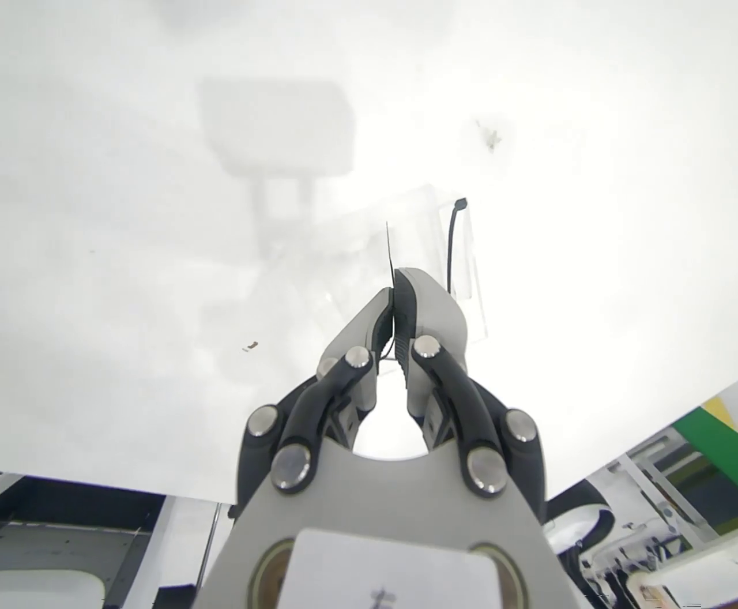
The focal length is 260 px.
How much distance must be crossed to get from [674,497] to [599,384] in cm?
237.4

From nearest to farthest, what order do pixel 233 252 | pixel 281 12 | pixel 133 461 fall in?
1. pixel 281 12
2. pixel 233 252
3. pixel 133 461

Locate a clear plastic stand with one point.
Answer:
(422,220)

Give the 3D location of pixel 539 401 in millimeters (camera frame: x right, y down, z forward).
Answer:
(163, 128, 280)

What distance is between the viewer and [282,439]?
0.206 ft

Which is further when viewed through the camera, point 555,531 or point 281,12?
point 555,531

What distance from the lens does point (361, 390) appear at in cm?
8.3

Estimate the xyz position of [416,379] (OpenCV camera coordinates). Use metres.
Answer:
(0.008, 0.031, 0.085)

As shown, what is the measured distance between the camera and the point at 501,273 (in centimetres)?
19.2

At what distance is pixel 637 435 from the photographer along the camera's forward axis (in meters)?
0.35

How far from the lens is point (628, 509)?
7.320 feet

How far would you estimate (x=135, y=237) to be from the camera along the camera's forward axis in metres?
0.14

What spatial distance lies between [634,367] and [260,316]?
14.68 inches

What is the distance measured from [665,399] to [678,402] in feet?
0.09

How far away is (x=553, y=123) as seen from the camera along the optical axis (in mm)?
148

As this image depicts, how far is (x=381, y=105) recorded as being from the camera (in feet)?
0.43

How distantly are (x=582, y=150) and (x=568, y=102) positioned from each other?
1.20 inches

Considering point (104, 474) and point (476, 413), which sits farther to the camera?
point (104, 474)
